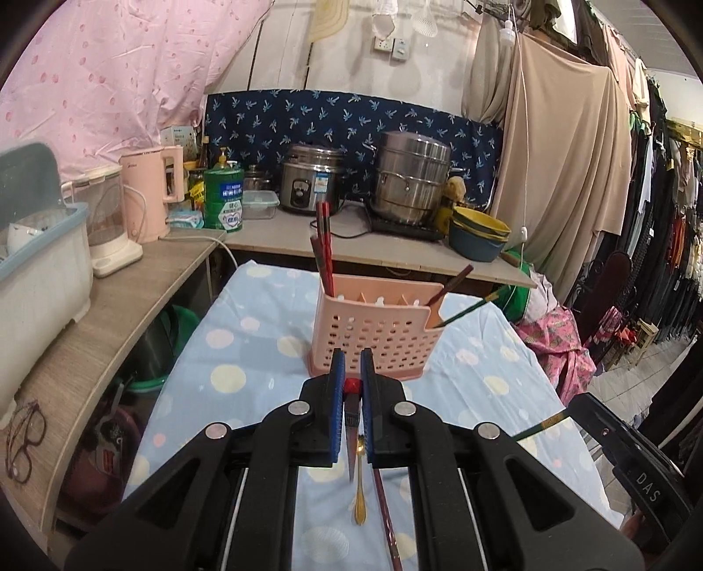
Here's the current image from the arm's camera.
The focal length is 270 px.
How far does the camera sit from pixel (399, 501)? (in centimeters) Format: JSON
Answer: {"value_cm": 23.2}
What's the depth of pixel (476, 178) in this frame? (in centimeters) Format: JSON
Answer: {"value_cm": 110.2}
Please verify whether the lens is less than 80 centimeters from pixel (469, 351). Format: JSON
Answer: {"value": true}
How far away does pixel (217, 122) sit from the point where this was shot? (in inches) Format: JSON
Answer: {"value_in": 39.3}
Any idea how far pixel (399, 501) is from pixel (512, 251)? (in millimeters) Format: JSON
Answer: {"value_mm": 1331}
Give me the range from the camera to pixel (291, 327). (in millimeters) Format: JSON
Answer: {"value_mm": 460}
